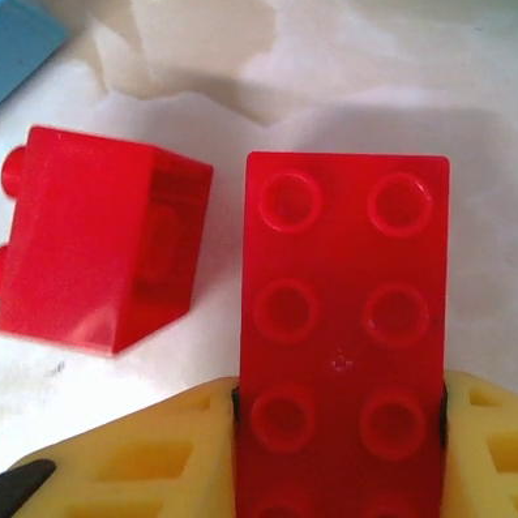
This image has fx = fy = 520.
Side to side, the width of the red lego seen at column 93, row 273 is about 3.3 cm.
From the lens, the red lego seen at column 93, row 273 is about 7.4 cm away.
